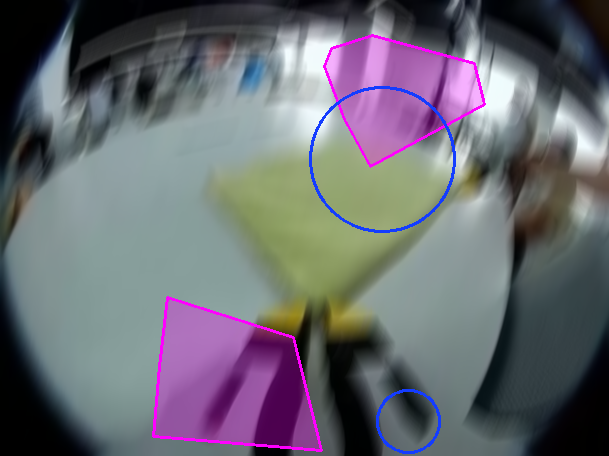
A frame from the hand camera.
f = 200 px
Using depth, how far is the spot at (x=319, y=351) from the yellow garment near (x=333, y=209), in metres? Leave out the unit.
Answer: 0.144
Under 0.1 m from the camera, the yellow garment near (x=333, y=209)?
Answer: no
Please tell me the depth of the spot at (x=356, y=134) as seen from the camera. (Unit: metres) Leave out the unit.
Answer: 0.453
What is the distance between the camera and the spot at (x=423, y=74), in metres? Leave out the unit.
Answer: 2.861
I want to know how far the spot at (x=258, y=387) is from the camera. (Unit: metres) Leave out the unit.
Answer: 0.047
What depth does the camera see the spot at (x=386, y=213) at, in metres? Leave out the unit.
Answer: 0.219
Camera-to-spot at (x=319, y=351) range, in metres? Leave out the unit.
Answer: 0.110
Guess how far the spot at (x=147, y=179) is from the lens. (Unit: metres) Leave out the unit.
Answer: 0.233
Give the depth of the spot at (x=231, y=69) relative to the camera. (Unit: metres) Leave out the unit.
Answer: 1.649
